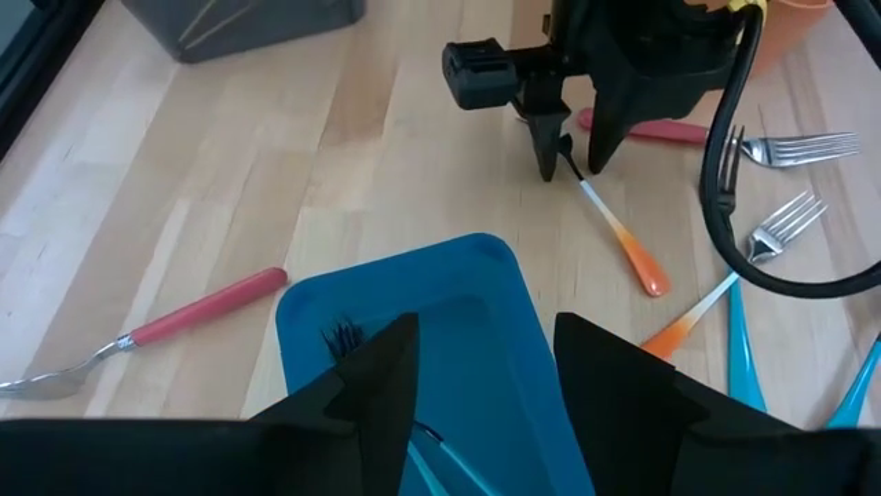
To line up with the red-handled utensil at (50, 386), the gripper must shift left.
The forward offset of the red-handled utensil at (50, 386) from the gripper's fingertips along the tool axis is 13.0 centimeters.
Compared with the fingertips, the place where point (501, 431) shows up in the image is lower.
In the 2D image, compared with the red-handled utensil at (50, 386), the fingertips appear higher.
